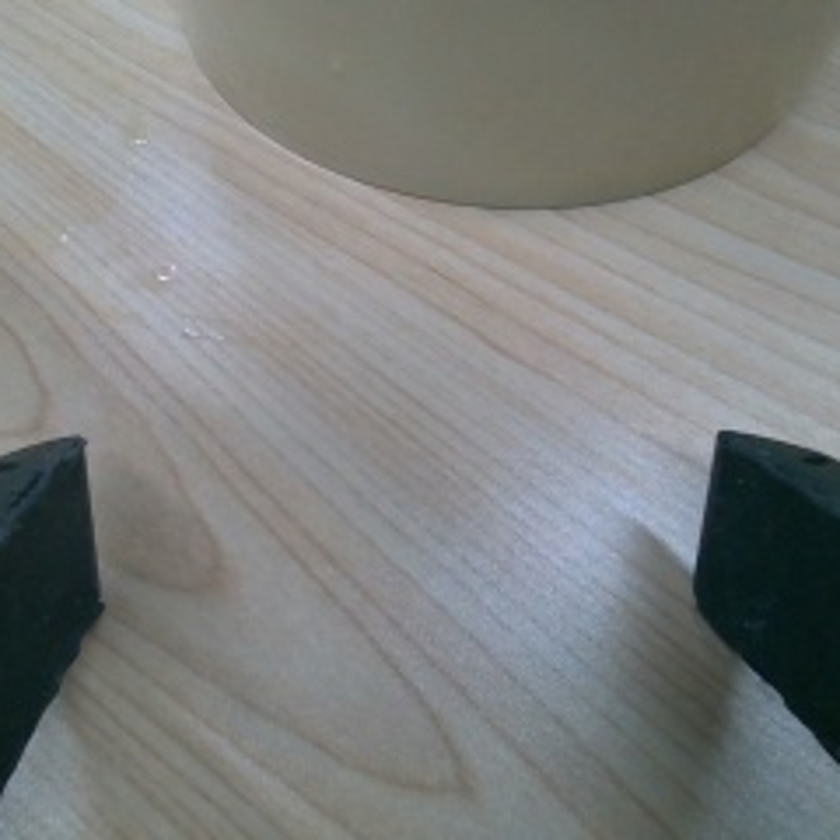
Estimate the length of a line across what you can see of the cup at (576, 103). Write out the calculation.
Actual span ≈ 10.1 cm
Edge pixels: (232, 103), (792, 103)
Span in pixels = 792 - 232 = 560 px
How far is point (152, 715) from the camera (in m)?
0.09
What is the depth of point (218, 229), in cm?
13.2
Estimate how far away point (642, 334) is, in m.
0.12
